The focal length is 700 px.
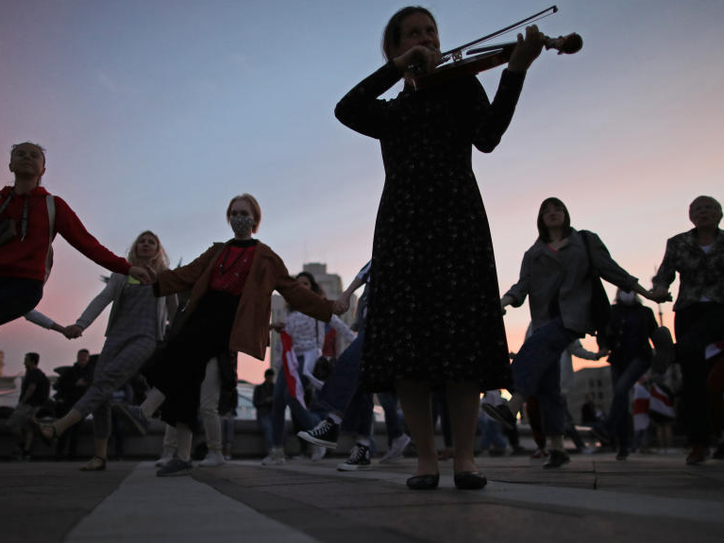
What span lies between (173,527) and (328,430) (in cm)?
426

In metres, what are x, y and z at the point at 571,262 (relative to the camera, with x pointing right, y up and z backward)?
(1.72, 0.08, -5.85)

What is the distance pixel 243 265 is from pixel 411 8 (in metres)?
2.57

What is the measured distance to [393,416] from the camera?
768 centimetres

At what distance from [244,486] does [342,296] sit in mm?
2463

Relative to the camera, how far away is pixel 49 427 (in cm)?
484

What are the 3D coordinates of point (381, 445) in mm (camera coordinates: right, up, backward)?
(402, -3552, -14304)

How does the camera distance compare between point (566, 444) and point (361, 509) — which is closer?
point (361, 509)

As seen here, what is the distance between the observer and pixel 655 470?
15.1ft

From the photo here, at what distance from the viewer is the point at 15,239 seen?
4.28m

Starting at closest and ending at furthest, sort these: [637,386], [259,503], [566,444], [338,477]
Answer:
[259,503], [338,477], [637,386], [566,444]

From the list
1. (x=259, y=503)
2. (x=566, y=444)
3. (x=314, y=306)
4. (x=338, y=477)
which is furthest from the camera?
(x=566, y=444)

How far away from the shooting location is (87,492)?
2885 millimetres

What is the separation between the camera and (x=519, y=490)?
2.73 metres

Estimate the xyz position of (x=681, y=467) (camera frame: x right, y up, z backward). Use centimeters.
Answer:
(229, -141, -509)

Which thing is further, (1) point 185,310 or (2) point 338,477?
(1) point 185,310

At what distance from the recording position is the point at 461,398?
3126 millimetres

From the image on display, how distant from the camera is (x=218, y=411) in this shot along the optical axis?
6.61 meters

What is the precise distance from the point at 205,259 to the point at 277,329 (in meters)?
2.40

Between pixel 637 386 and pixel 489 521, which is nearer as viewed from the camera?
pixel 489 521

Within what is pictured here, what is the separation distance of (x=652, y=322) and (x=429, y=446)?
534 centimetres

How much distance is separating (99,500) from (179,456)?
2796mm

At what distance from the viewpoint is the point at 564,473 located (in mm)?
4382
